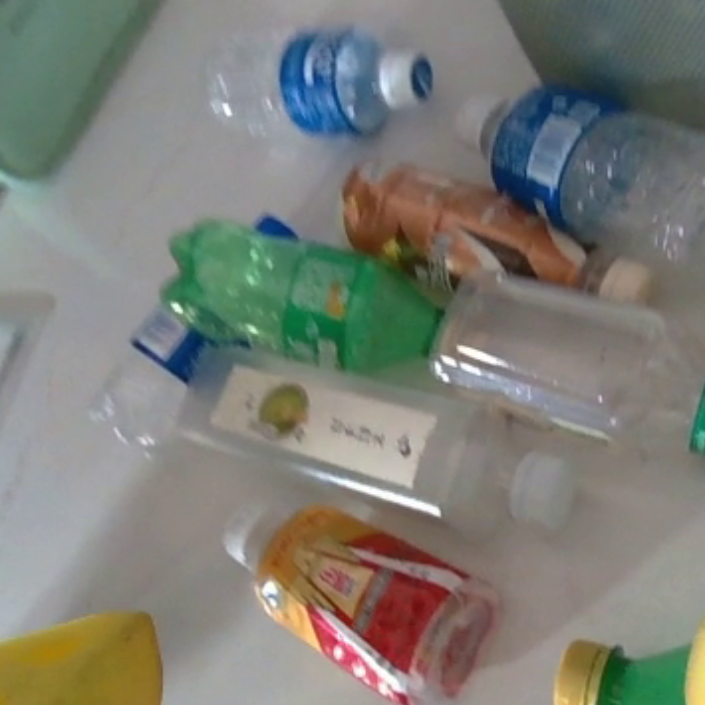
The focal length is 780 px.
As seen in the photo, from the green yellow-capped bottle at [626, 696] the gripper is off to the left.
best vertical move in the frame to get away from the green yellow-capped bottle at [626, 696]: up
